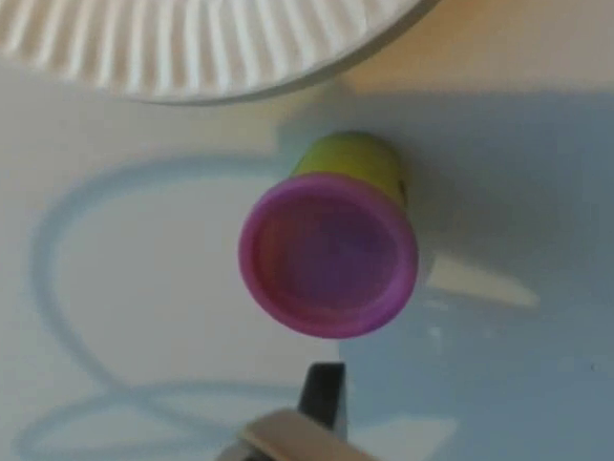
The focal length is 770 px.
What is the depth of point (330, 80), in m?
0.244
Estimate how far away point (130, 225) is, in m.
0.278
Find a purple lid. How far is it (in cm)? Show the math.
Position in the image: (329, 262)
Opposite edges: (239, 256), (417, 256)
Apparent span = 417 - 239 = 178 px
Actual span ~ 5.0 cm
Distance = focal length * actual span / apparent span = 770 * 5.0 / 178 = 21.6 cm
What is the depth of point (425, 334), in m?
0.295
